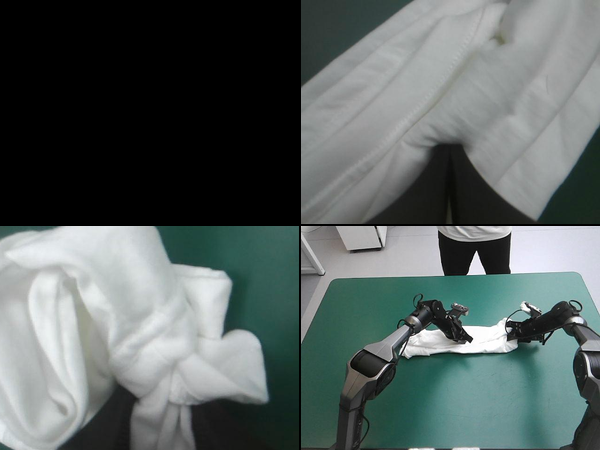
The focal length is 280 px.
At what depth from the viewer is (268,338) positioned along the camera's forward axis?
9.6 centimetres

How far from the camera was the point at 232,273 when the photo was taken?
0.320ft

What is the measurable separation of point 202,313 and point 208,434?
3.8cm

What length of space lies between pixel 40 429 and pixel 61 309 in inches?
1.70

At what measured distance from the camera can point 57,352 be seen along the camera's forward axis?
0.10m

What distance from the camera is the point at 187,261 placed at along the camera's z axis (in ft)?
0.35

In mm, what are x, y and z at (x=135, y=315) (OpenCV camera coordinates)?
(-5, -8, 93)

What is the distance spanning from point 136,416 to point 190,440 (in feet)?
0.07

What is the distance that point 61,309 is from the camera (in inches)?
4.00

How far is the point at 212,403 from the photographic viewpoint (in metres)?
0.10

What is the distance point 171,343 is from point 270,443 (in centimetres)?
5.4

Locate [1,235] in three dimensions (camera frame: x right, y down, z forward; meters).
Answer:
(-0.088, -0.061, 0.169)

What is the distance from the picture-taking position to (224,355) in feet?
0.31

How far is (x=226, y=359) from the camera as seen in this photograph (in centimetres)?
9.4

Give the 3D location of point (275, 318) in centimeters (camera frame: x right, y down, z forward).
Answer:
(4.2, -0.6, 9.3)

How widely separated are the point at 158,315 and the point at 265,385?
0.04 metres

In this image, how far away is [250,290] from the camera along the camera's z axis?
0.312 feet

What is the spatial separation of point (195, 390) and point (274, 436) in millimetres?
37
